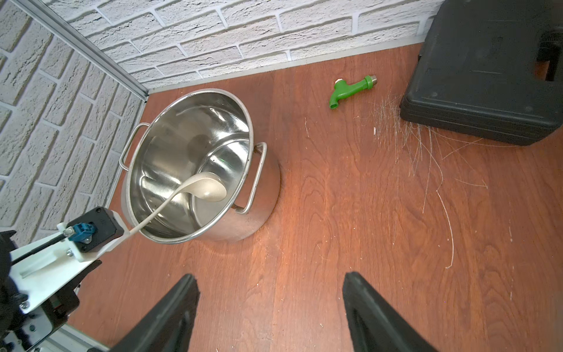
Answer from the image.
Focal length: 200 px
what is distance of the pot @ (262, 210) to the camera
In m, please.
0.383 m

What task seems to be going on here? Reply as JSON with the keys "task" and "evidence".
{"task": "possibly stirring or scooping in a pot", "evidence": "a pale spoon attached to a mechanism on the left extends over the open metal pot"}

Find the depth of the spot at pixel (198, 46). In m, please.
0.580 m

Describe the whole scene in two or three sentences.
A shiny metal pot with two handles stands on a reddish-brown wood-grain surface, with a pale ladle or spoon reaching over it from a robotic mechanism on the left. A small green fitting that looks like a valve or tap and a black plastic case lie further to the right, with thin, pale strands scattered near the case. White brick-patterned walls run along the back and left, and two dark gripper fingers show at the bottom edge.

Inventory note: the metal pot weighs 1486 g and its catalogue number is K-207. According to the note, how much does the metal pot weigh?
The metal pot weighs 1486 g.

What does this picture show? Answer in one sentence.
It shows a robot workspace with a steel pot, a light-coloured spoon held over it, a green fitting and a black case on a brown wooden-looking surface.

